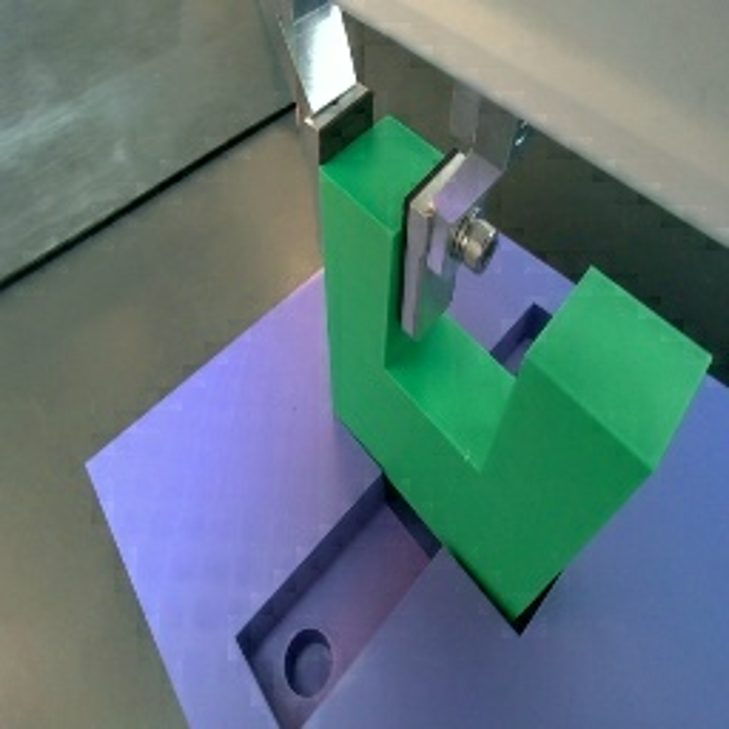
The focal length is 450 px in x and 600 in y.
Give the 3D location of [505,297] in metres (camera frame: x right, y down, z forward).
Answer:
(0.079, -0.026, 0.235)

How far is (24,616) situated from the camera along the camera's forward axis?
22.5 cm

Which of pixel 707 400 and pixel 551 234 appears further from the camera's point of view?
pixel 551 234

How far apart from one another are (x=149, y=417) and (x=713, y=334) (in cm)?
31.7

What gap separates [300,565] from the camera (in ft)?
0.57

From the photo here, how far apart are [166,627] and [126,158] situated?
1.124 ft

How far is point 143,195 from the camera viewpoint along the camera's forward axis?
15.81 inches

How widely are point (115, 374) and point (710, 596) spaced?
331mm

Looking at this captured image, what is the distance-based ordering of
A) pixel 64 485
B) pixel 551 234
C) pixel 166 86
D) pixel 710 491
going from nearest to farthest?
pixel 710 491
pixel 64 485
pixel 551 234
pixel 166 86

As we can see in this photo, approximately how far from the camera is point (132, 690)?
8.04 inches

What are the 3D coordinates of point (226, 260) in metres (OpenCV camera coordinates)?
(-0.104, -0.062, 0.355)

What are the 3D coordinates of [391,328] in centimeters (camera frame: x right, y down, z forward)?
(1.1, -0.9, 14.6)

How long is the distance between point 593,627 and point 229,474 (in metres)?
0.15

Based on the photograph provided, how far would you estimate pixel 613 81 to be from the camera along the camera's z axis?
0.06 metres

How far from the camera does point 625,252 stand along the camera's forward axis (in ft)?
0.94

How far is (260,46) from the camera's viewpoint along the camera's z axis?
45.5cm

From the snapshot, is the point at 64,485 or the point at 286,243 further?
the point at 286,243

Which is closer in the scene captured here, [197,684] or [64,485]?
[197,684]

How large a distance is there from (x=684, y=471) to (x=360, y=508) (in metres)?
0.13

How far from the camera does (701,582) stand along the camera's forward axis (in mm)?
157

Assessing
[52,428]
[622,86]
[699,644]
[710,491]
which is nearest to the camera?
[622,86]

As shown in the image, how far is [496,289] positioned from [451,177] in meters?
0.13

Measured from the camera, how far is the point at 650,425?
3.69 inches
